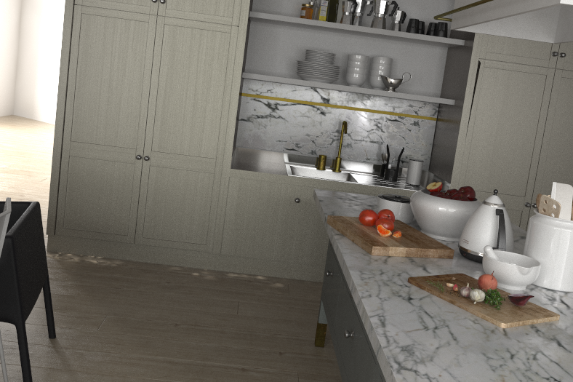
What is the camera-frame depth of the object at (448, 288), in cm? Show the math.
Opposite edges: (426, 281), (504, 300)
Actual size across the view ≈ 21.1 cm
Size in the image = √((504 - 426)² + (300 - 281)²) = 80 px
Focal length ≈ 640 px
Distance = focal length × actual size / size in the image = 640 × 21.1 / 80 = 168.8 cm
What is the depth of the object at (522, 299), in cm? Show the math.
Opposite edges: (508, 295), (532, 297)
Actual size across the view ≈ 6.2 cm
Size in the image = √((532 - 508)² + (297 - 295)²) = 24 px
Distance = focal length × actual size / size in the image = 640 × 6.2 / 24 = 165.3 cm
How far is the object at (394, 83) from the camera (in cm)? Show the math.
Opposite edges: (381, 80), (411, 76)
Actual size across the view ≈ 19.5 cm
Size in the image = √((411 - 381)² + (80 - 76)²) = 30 px
Distance = focal length × actual size / size in the image = 640 × 19.5 / 30 = 416.0 cm
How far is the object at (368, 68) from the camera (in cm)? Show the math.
Opposite edges: (346, 69), (390, 73)
Actual size across the view ≈ 29.4 cm
Size in the image = √((390 - 346)² + (73 - 69)²) = 44 px
Distance = focal length × actual size / size in the image = 640 × 29.4 / 44 = 427.6 cm
